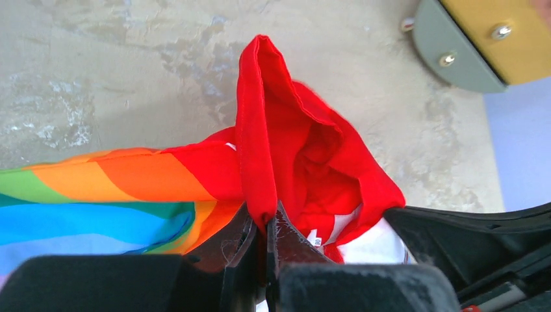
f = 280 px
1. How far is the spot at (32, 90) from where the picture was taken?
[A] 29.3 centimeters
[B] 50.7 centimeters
[A]
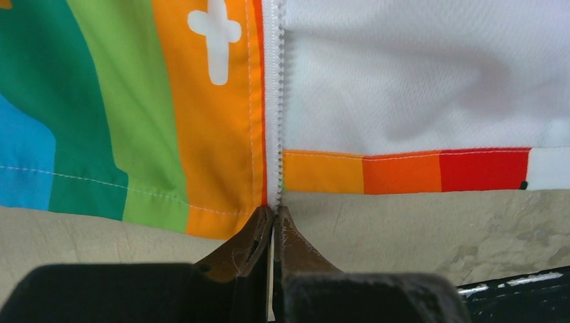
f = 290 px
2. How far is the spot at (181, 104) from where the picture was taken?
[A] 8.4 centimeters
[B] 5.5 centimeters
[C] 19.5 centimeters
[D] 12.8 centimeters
[D]
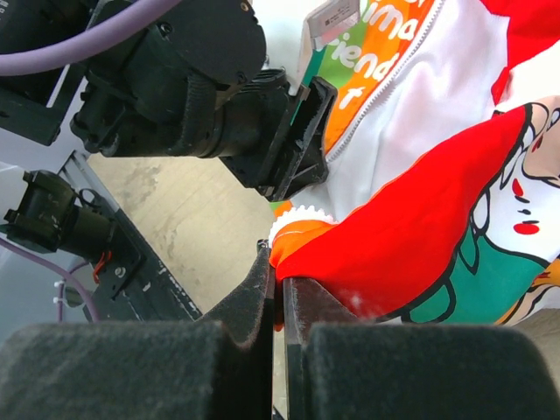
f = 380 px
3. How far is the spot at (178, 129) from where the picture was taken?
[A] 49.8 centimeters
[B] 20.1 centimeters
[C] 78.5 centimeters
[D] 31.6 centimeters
[B]
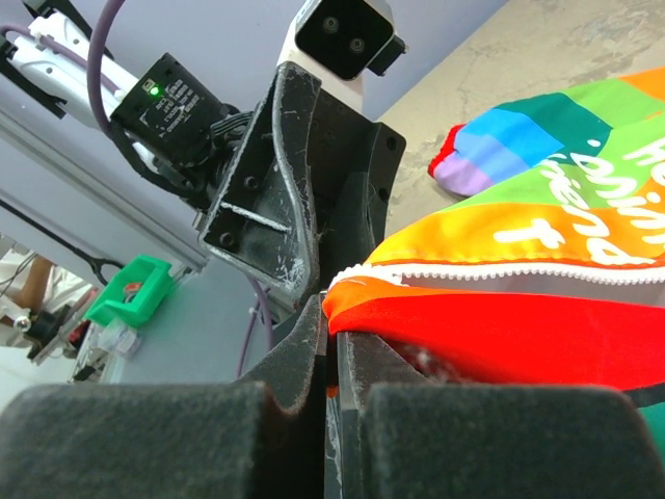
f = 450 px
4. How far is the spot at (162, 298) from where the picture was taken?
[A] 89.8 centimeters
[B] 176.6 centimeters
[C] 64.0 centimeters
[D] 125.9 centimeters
[A]
